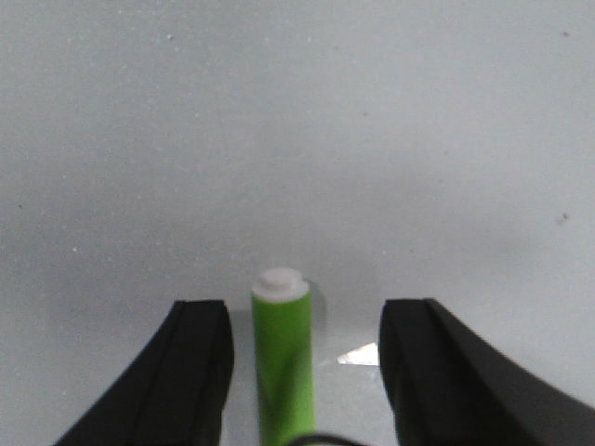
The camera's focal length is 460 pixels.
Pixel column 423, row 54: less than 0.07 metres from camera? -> nope
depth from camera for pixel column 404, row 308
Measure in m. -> 0.108 metres
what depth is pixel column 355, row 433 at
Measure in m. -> 0.139 metres
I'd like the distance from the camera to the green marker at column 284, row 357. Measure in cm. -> 12.2 centimetres
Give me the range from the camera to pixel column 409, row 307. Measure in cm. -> 10.8 centimetres
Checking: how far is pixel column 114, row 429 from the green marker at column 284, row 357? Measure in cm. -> 5.6 centimetres
